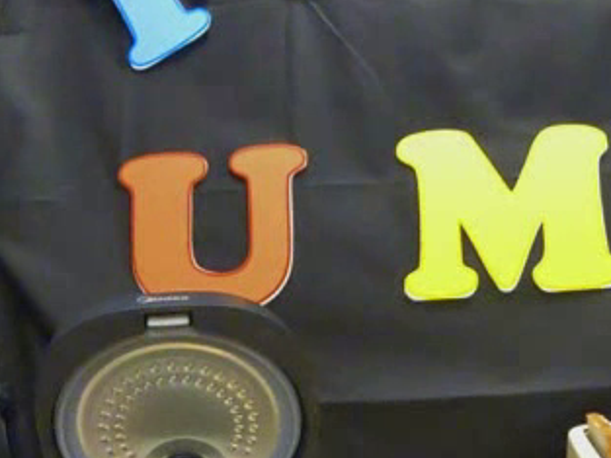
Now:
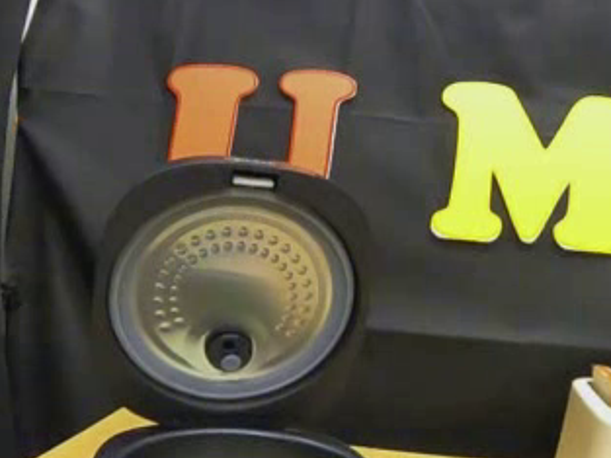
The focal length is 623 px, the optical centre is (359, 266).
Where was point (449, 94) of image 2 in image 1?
[403, 148]
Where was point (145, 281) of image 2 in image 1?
[89, 422]
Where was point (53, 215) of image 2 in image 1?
[32, 325]
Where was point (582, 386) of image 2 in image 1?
[578, 437]
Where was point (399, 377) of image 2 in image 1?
[397, 444]
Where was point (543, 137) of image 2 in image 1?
[507, 178]
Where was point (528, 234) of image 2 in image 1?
[506, 283]
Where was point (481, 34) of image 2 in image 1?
[426, 77]
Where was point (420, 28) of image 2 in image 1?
[363, 81]
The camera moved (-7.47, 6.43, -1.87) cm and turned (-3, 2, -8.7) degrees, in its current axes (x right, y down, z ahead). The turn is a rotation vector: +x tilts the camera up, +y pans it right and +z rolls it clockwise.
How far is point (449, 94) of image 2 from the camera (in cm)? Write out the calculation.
In image 1: (403, 148)
Lens distortion: too large to triangulate
Depth by eye ≈ 92.6 cm
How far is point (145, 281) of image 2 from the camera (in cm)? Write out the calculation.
In image 1: (89, 422)
Lens distortion: too large to triangulate
Depth by eye ≈ 45.6 cm
